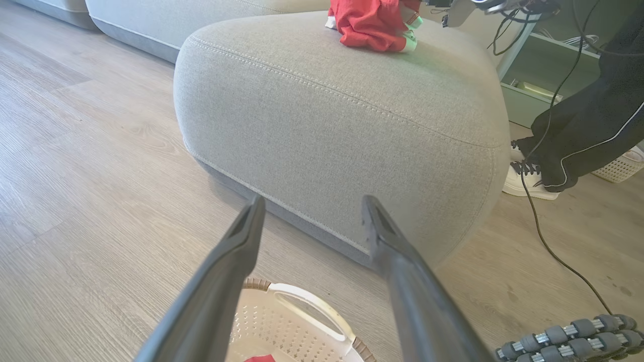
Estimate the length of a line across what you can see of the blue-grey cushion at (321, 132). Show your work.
Actual size ≈ 53.9 cm
Edges: (177, 118), (508, 150)
Apparent size = sqrt((508 - 177)^2 + (150 - 118)^2) = 333 px
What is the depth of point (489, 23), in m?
1.31
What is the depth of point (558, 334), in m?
0.29
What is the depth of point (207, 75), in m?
0.39
